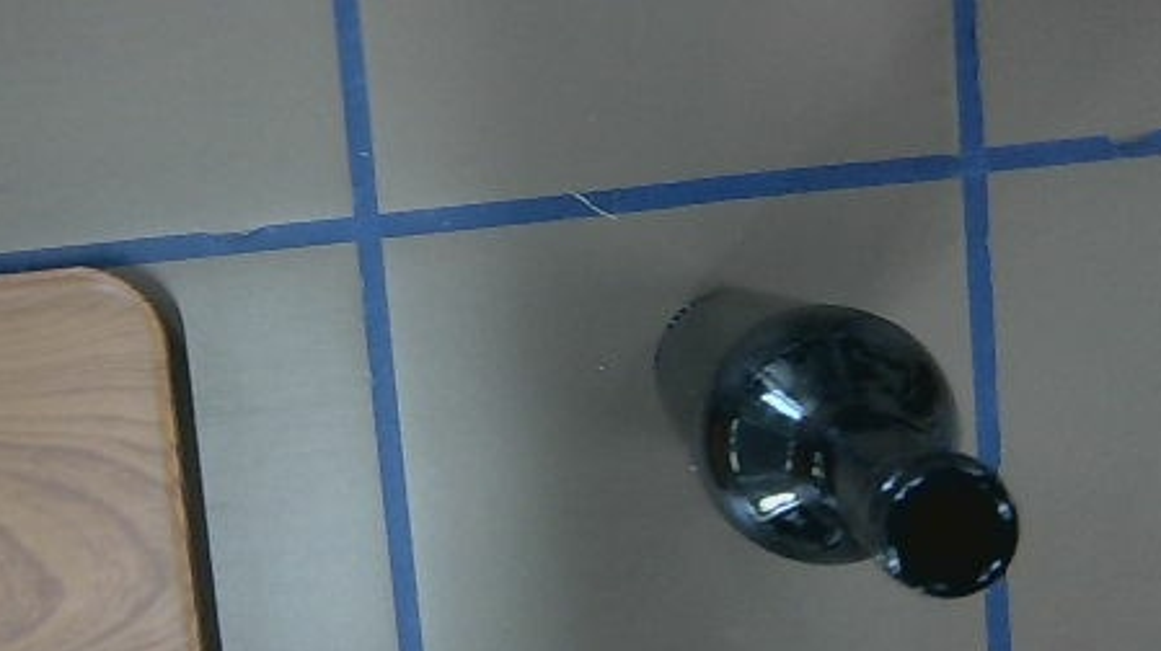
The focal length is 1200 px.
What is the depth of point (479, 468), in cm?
48.6
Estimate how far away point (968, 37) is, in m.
0.471
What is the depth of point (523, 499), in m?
0.488
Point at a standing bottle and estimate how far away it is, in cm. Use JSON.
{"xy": [828, 435], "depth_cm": 30.5}
